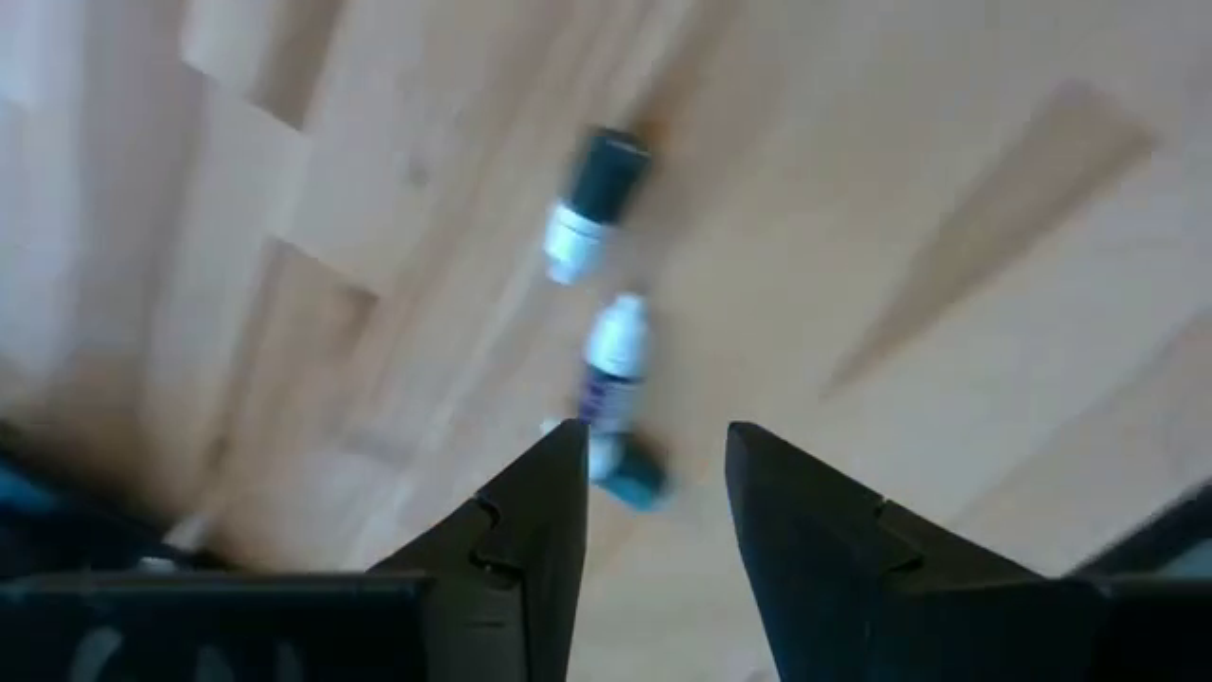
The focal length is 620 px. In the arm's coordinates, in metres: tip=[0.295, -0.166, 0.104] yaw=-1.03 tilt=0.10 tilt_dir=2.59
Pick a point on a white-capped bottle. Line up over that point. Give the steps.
White-capped bottle: at (588, 211)
Spot straight below the gripper: (670, 288)
Error right in the image ≈ -0.024 m
Error up in the image ≈ 0.027 m
Image right, in the arm's axes = (cos(yaw), sin(yaw)) = (cos(-1.03), sin(-1.03)) = (0.515, -0.857)
Image up, in the arm's axes = (-sin(yaw), cos(yaw)) = (0.857, 0.515)
Move = error right × image right + error up × image up = -0.024 × (0.515, -0.857) + 0.027 × (0.857, 0.515) = (0.011, 0.034) m
Goal = tip + move = (0.295, -0.166) + (0.011, 0.034) = (0.306, -0.132) m
Distance to move = √(0.011² + 0.034²) = 0.036 m
Already lined up (within 0.02 m)? 0.036 ≥ 0.02, so no
